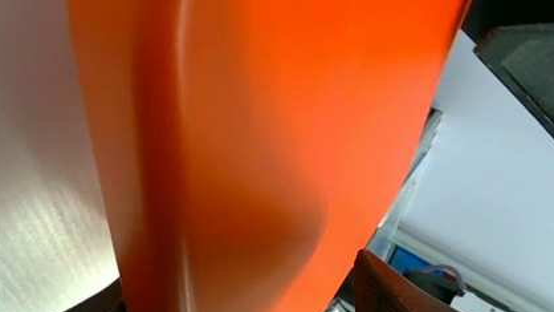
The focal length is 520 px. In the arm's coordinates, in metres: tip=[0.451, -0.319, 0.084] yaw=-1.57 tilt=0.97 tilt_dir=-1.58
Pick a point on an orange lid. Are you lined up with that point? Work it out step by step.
Orange lid: at (265, 17)
Where the gripper would land if lowered straight down: (260, 257)
Gap right in the picture ≈ -0.016 m
Gap up in the picture ≈ 0.089 m
Picture right, in the arm's axes = (cos(yaw), sin(yaw)) = (cos(-1.57), sin(-1.57)) = (0.001, -1.000)
Picture up, in the arm's axes = (-sin(yaw), cos(yaw)) = (1.000, 0.001)
Move = gap right × picture right + gap up × picture up = -0.016 × (0.001, -1.000) + 0.089 × (1.000, 0.001) = (0.089, 0.016) m
Goal = tip + move = (0.451, -0.319) + (0.089, 0.016) = (0.540, -0.303) m
Length of the move = √(0.089² + 0.016²) = 0.090 m
Lined up (within 0.02 m)? 0.090 ≥ 0.02, so no
